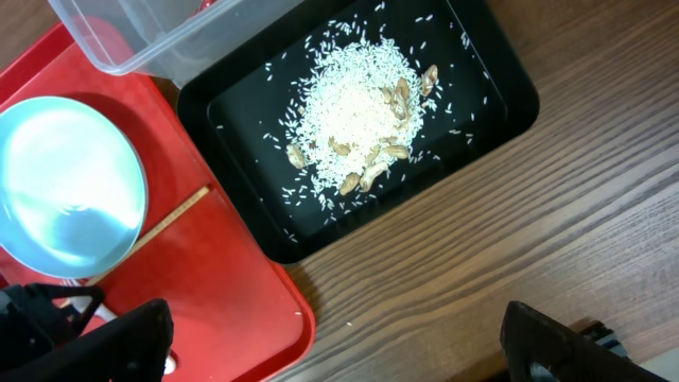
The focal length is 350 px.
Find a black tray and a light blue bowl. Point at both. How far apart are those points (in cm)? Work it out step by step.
Black tray: at (229, 99), depth ≈ 33.6 cm
Light blue bowl: at (74, 192), depth ≈ 35.9 cm
Gap across the image ≈ 19.4 cm
Depth gap = 35.9 - 33.6 = 2.3 cm
Total distance = √(gap across the image² + depth gap²) = √(19.4² + 2.3²) = 19.5 cm
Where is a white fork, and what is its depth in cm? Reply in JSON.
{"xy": [79, 301], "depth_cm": 35.9}
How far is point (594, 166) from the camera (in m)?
0.319
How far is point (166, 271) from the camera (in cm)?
36.7
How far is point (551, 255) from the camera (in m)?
0.333
